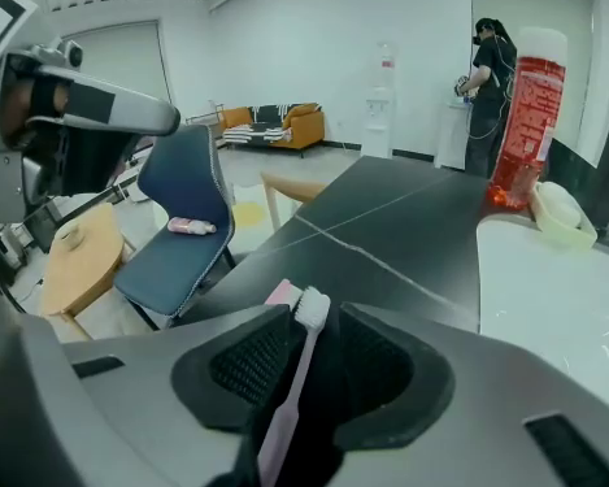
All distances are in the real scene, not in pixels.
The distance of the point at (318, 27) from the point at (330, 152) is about 1.72 metres.
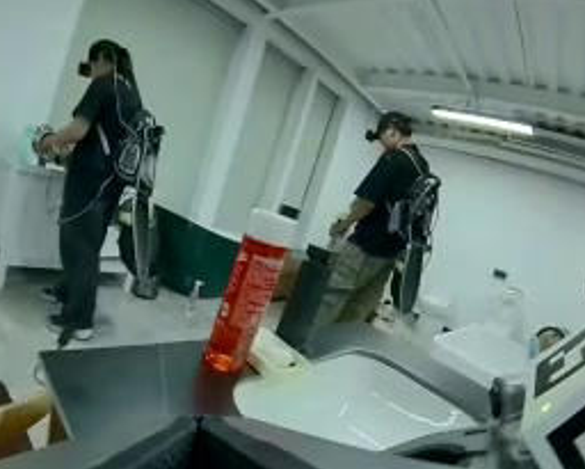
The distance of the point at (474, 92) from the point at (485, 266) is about 2.19 metres.
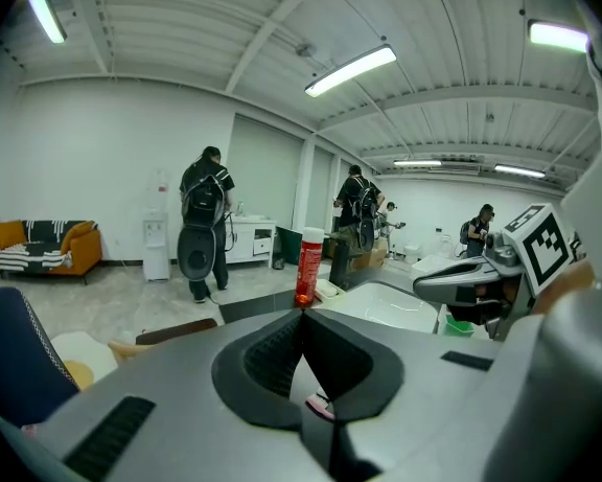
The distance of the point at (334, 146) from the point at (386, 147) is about 1.32 metres.
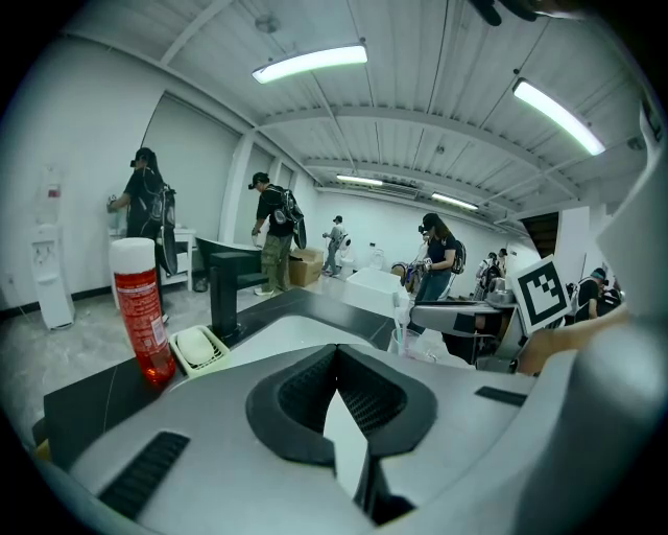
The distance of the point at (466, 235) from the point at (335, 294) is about 4.19 metres.
